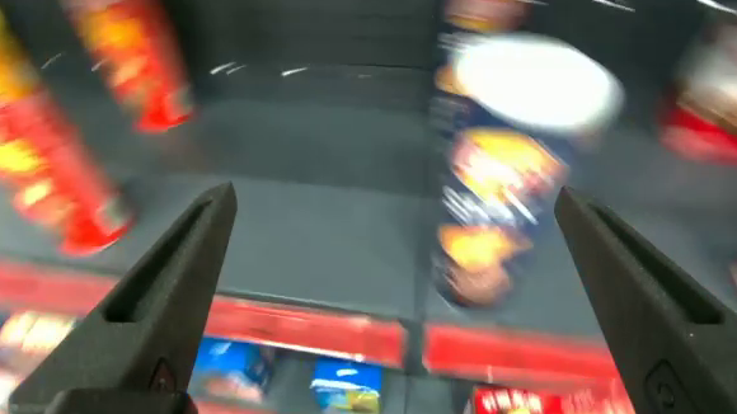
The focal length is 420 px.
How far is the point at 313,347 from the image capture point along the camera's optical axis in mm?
366

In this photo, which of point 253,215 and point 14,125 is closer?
point 14,125

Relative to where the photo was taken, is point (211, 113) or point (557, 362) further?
point (211, 113)

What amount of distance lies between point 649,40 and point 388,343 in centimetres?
43.7

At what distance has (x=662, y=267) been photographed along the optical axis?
3.50 inches

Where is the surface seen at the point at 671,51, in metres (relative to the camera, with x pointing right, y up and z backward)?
(0.336, 0.173, -0.458)

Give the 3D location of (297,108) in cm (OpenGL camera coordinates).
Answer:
(-8.9, 12.5, -52.8)

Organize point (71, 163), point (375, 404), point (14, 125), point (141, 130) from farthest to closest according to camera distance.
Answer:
point (375, 404) → point (141, 130) → point (71, 163) → point (14, 125)

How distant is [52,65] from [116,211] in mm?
316

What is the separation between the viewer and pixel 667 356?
77 millimetres

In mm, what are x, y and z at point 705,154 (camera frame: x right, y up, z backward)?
(358, 56, -438)

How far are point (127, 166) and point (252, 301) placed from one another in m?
0.250

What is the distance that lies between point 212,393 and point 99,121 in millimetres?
466

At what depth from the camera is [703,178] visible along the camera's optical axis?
41.8cm

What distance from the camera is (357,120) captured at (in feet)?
1.675

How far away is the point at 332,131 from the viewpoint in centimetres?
50.0

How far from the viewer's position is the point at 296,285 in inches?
14.54

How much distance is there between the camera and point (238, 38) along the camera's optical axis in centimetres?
50.3

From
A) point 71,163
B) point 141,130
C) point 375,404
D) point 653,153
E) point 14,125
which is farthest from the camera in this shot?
point 375,404

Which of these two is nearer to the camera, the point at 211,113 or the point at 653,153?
the point at 653,153

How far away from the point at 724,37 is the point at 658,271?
1.575 ft

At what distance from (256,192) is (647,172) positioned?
410 millimetres

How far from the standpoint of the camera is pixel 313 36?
0.487 meters
